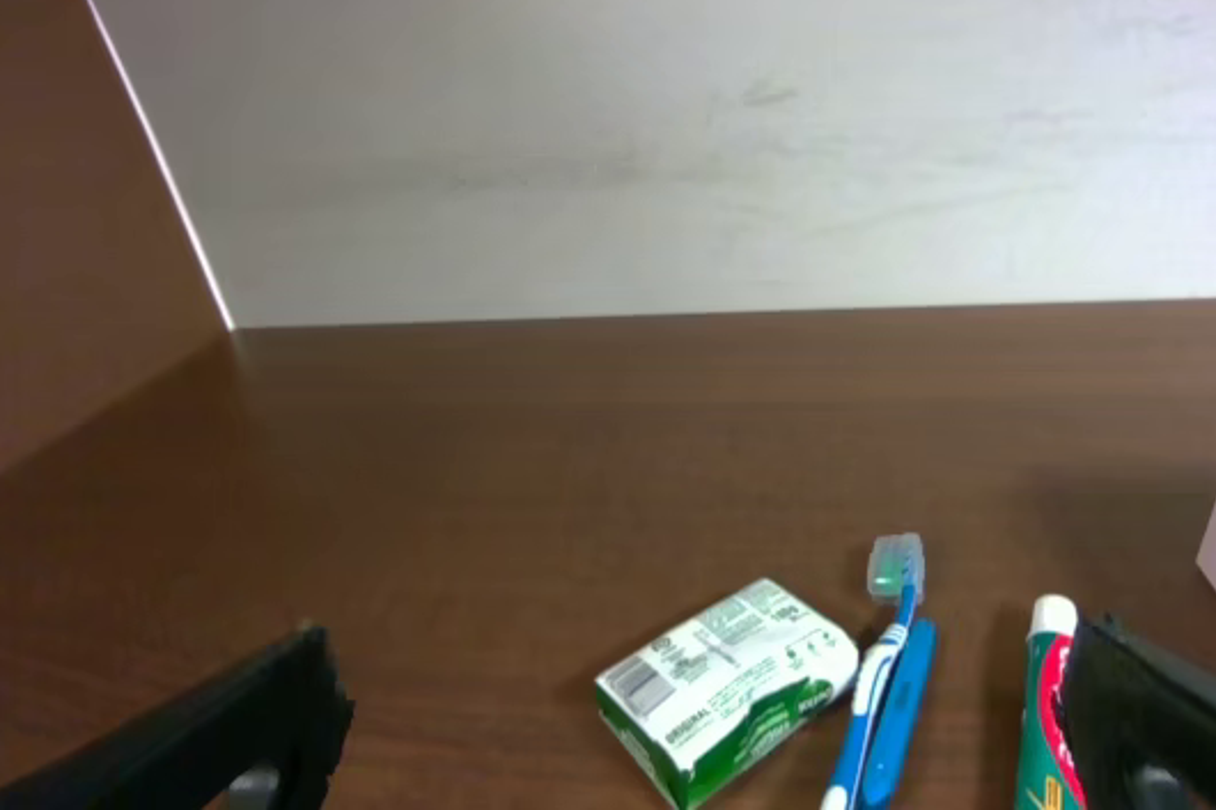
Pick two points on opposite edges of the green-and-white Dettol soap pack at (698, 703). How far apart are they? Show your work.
Physical span ≈ 8.5 cm
Edges: (631, 753), (818, 615)
Span in the image = √((818 − 631)² + (753 − 615)²) = 232 px
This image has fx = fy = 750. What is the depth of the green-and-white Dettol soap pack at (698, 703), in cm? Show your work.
Distance from the camera = focal length × physical span / span in the image = 750 × 8.5 / 232 = 27.5 cm
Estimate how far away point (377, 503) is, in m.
0.436
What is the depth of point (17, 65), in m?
0.533
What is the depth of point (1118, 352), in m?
0.516
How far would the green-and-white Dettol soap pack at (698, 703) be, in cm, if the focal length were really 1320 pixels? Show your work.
Distance from the camera = focal length × physical span / span in the image = 1320 × 8.5 / 232 = 48.4 cm
